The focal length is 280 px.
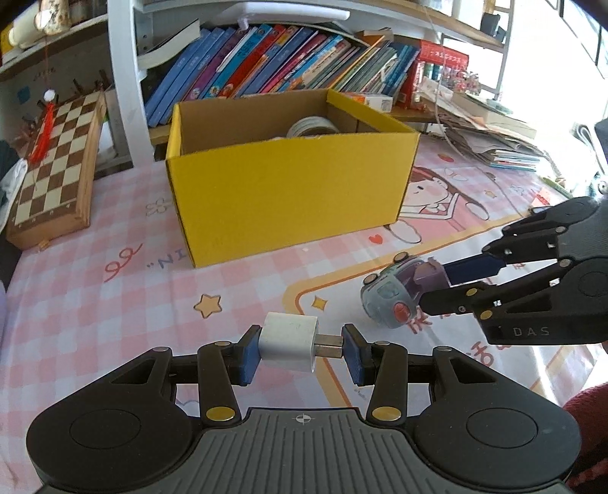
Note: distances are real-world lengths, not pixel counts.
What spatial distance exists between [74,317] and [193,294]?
135mm

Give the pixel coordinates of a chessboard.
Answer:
(57, 163)

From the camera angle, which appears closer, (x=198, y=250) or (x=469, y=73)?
(x=198, y=250)

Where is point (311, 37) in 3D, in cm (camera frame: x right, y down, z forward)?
(1.4, -45.7, 44.3)

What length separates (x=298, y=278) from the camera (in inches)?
10.42

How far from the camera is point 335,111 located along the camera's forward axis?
0.383 metres

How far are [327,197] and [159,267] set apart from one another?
0.184 meters

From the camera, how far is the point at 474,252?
307 millimetres

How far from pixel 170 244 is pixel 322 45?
1.635 feet

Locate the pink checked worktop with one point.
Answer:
(114, 304)

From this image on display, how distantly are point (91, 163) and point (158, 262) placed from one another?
230mm

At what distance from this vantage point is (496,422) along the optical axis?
48mm

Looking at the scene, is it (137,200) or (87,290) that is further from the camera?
(137,200)

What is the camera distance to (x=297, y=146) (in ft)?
0.704

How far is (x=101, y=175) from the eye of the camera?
1.481ft

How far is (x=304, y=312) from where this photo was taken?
0.238 metres

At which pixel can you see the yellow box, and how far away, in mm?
(289, 198), 248 mm

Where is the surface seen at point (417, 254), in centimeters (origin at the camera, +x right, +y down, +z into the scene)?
(12.6, -0.9, 29.8)

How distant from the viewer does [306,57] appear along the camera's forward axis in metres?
0.474

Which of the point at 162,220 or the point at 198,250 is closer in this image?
the point at 198,250
